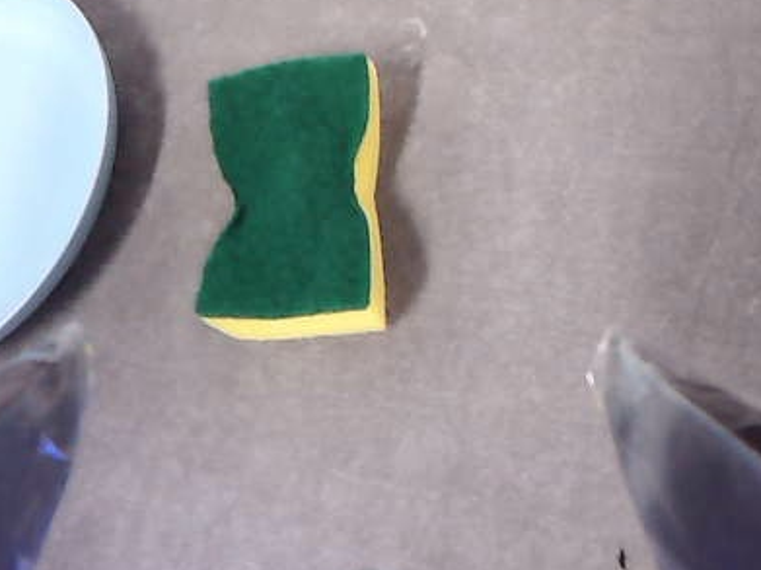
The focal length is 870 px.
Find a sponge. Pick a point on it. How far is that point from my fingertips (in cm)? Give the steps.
Where the fingertips would meet: at (355, 396), depth ≈ 12.3 cm
Sponge: at (296, 265), depth ≈ 30.5 cm
Ahead = object depth - fingertip depth = 30.5 - 12.3 = 18.2 cm
Right of the fingertips ≈ -1.9 cm
Down from the fingertips ≈ -0.2 cm
Distance = sqrt(ahead^2 + right^2 + down^2) = sqrt(18.2^2 + (-1.9)^2 + (-0.2)^2) = 18.3 cm
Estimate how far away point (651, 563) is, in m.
0.061
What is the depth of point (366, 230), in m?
0.308
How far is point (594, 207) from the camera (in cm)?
31.0
